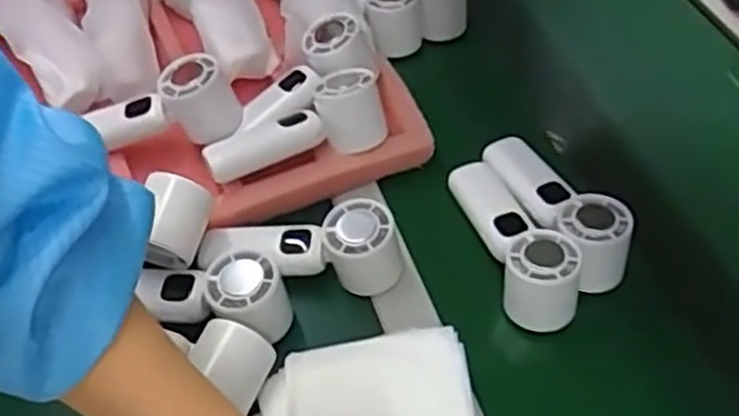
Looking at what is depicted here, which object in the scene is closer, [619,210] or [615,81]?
[619,210]

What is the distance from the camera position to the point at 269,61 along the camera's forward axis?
694mm

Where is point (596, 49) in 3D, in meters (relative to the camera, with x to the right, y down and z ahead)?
(0.273, -0.190, 0.916)

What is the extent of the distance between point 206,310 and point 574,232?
278mm

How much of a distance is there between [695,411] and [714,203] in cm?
31.1

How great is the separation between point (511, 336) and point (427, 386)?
99mm

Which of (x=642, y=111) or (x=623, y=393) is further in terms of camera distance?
(x=642, y=111)

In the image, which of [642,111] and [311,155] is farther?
[642,111]

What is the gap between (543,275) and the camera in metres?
0.538

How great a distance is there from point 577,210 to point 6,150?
40.6cm

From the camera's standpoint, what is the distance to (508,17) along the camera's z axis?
81.7 centimetres

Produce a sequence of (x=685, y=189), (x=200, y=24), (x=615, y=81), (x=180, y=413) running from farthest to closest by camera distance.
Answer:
(x=615, y=81)
(x=685, y=189)
(x=200, y=24)
(x=180, y=413)

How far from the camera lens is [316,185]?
25.03 inches

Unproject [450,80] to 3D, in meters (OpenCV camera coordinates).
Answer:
(0.080, -0.126, 0.750)

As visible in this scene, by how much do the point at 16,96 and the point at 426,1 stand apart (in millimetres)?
490

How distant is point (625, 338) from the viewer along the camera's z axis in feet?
1.916

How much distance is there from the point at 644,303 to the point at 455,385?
18.2cm

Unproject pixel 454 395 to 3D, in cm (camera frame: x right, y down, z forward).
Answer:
(5.8, 12.7, 51.7)

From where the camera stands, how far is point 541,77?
0.733m

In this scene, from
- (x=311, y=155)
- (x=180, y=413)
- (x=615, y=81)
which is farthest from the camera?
(x=615, y=81)

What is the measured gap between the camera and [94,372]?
36.0cm

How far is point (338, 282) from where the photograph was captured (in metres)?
0.591

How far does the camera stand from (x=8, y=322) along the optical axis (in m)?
0.335
